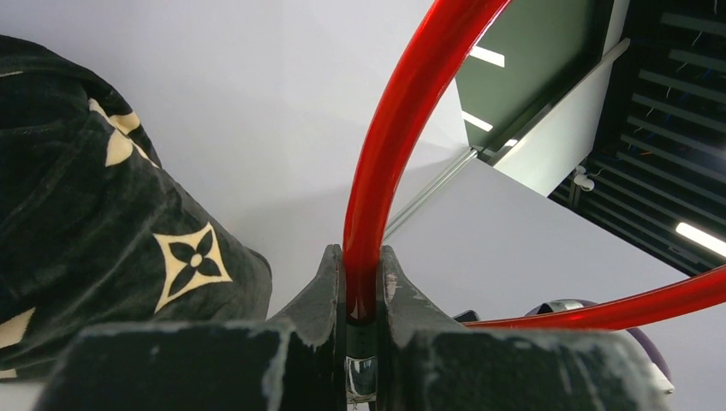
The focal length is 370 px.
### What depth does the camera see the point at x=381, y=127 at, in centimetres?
9.2 centimetres

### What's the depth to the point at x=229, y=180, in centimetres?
74.2 centimetres

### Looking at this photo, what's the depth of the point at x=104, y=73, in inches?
20.6 inches

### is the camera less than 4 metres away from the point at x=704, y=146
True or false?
True

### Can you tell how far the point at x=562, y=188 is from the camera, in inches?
109.7 inches

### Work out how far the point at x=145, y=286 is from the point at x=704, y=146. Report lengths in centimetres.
238.2 centimetres

